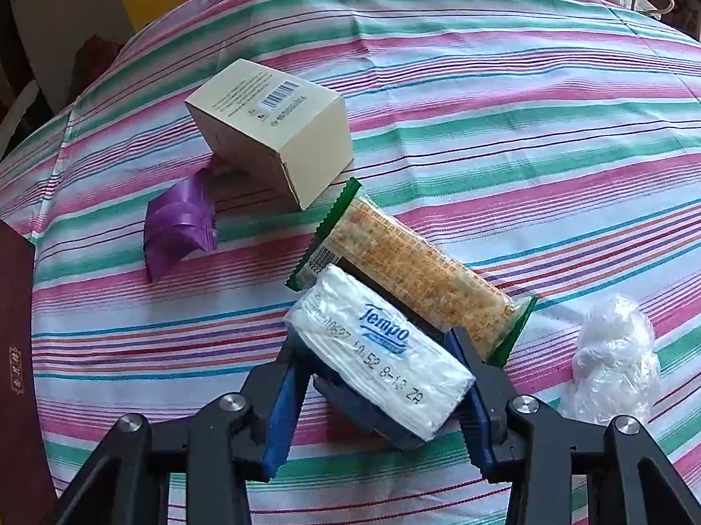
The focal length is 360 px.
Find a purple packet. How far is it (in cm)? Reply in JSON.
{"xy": [178, 216], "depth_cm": 17.0}
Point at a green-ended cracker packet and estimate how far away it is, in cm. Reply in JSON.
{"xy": [358, 237], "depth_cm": 15.9}
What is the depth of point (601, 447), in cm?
6.4
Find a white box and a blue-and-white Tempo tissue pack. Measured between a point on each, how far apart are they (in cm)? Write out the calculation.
White box: pixel (275, 124), depth ≈ 16.9 cm
Blue-and-white Tempo tissue pack: pixel (352, 328), depth ≈ 9.3 cm
Gap in the image plane ≈ 9.4 cm
Depth gap = 16.9 - 9.3 = 7.6 cm
Distance = √(gap in the image plane² + depth gap²) = √(9.4² + 7.6²) = 12.1 cm
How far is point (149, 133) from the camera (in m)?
0.256
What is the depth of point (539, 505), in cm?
4.7
